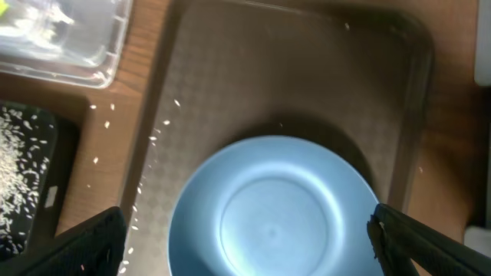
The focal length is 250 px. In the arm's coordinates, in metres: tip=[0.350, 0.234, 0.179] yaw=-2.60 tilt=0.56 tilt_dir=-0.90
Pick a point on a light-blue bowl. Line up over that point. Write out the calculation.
Light-blue bowl: pixel (277, 203)
Going straight down, the gripper lands at: (257, 188)
Error right in the image ≈ 0.022 m
Error up in the image ≈ -0.016 m
Image right, in the arm's axes = (cos(yaw), sin(yaw)) = (cos(-2.60), sin(-2.60)) = (-0.857, -0.516)
Image up, in the arm's axes = (-sin(yaw), cos(yaw)) = (0.516, -0.857)
Move = error right · image right + error up · image up = 0.022 · (-0.857, -0.516) + (-0.016) · (0.516, -0.857) = (-0.027, 0.002) m
New position = tip + move = (0.350, 0.234) + (-0.027, 0.002) = (0.323, 0.236) m
Length of the move = √((-0.027)² + 0.002²) = 0.027 m
Already lined up (within 0.02 m)? 0.027 ≥ 0.02, so no
